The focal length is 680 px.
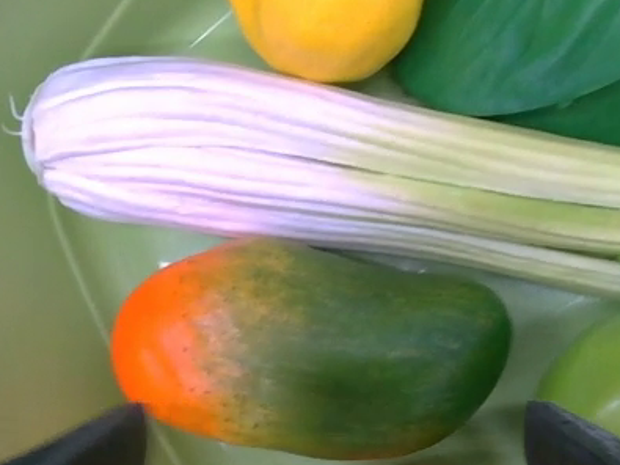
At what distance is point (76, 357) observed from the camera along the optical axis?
0.222m

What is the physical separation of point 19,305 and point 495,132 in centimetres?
15.4

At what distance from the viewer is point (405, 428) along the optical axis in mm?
189

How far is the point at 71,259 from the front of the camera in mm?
236

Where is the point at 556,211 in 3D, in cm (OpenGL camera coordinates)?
(7.3, 0.6, -19.9)

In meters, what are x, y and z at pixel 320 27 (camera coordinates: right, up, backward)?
(0.003, 0.057, -0.191)

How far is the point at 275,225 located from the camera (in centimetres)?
21.9

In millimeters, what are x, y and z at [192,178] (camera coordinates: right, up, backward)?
(-36, 17, -214)

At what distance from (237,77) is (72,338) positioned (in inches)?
3.92

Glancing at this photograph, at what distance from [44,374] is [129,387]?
0.091ft

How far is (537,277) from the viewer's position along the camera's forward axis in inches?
8.22

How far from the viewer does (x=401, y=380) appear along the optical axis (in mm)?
187

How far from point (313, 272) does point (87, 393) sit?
0.085 meters

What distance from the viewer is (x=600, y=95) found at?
19.1 centimetres

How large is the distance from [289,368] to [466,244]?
0.067 meters

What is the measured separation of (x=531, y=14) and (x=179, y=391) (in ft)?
0.478

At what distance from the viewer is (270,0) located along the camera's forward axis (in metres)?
0.191

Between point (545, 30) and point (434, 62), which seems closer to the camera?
point (545, 30)

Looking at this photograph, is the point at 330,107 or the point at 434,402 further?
the point at 330,107

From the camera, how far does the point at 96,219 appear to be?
24.6 centimetres
